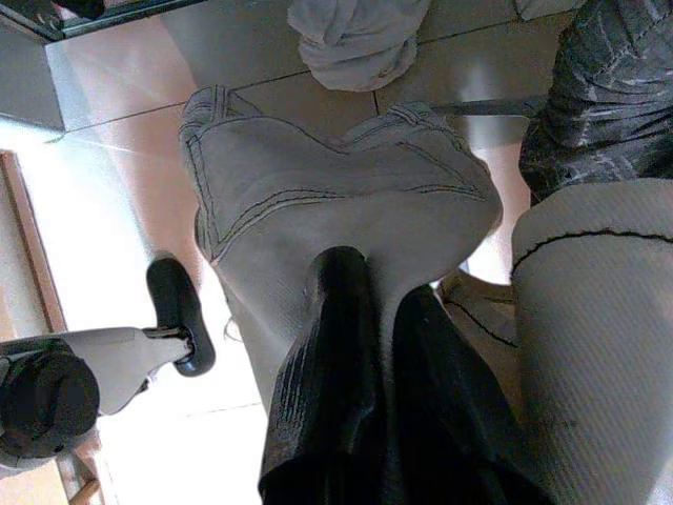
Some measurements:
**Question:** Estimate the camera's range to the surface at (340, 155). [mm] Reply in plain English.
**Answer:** That's 183 mm.

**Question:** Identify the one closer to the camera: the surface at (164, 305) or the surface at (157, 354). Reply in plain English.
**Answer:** The nearer one is the surface at (157, 354).

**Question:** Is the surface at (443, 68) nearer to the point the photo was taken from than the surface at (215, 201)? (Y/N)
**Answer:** N

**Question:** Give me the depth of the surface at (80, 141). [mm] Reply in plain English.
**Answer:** About 652 mm from the camera.

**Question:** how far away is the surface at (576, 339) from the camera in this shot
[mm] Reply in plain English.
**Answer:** Somewhere near 75 mm.

